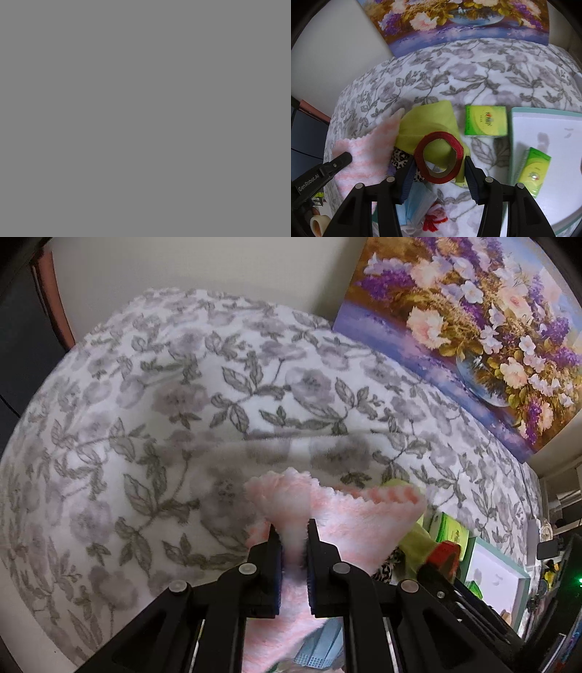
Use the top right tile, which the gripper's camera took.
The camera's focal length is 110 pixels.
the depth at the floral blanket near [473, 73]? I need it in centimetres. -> 20.4 cm
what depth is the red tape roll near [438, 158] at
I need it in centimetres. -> 11.3 cm
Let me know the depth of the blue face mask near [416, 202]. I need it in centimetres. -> 13.4 cm
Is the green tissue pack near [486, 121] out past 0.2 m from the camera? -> No
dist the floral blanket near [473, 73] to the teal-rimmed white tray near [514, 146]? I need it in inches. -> 6.4 in
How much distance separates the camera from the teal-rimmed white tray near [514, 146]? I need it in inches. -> 4.7 in
